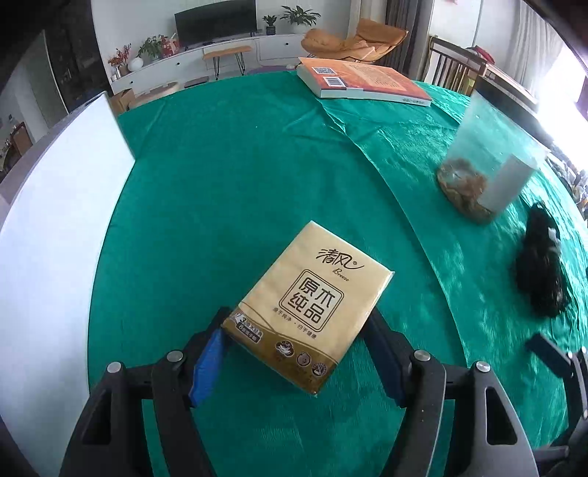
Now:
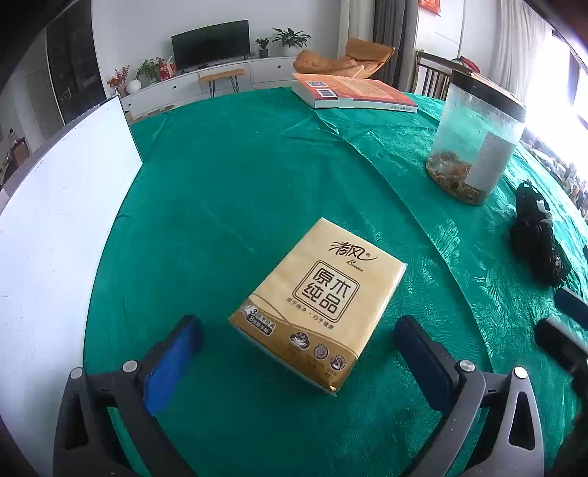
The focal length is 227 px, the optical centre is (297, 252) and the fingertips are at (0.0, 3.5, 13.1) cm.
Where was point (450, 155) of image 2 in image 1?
[464, 163]
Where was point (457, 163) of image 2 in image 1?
[471, 175]
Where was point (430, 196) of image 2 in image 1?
[439, 214]
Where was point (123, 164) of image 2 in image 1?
[114, 163]
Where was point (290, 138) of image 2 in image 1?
[293, 135]
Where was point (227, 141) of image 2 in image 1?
[224, 138]
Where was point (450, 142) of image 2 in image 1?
[466, 150]
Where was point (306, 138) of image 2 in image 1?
[310, 136]
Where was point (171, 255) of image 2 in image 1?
[166, 260]
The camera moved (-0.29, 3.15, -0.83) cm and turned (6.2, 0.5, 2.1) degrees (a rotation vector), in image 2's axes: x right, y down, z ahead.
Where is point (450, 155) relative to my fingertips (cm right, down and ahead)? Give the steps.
Match in image 1: (464, 163)
Lens distortion: too large to triangulate
Depth by eye ≈ 16.3 cm
Right of the camera ≈ 14.4 cm
Down from the camera ≈ -9.1 cm
Offset = (right, down, depth) − fingertips = (14.4, -9.1, 16.3) − (0.0, 3.5, 13.1) = (14.4, -12.6, 3.2) cm
Would closing now pinch that exact spot? no
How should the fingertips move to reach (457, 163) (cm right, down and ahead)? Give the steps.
Match in image 1: (471, 175)
Lens distortion: too large to triangulate
Depth by eye ≈ 15.8 cm
Right of the camera ≈ 14.7 cm
Down from the camera ≈ -8.1 cm
Offset = (right, down, depth) − fingertips = (14.7, -8.1, 15.8) − (0.0, 3.5, 13.1) = (14.7, -11.6, 2.7) cm
Would closing now pinch that exact spot? no
